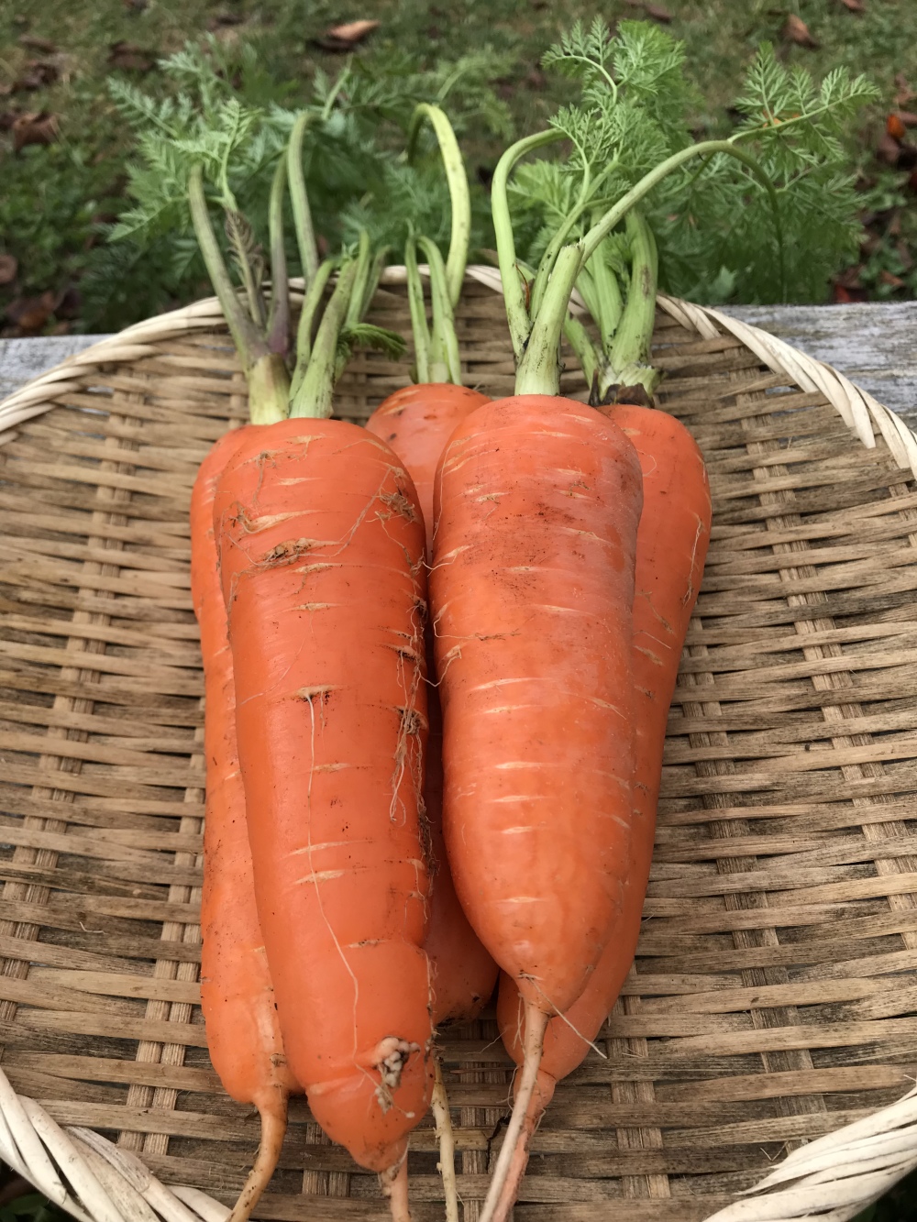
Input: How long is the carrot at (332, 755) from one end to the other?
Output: Best guess, 0.209 metres.
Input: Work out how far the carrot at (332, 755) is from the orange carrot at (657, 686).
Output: I get 0.090 metres.
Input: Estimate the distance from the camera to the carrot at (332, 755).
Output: Close to 0.312 metres.
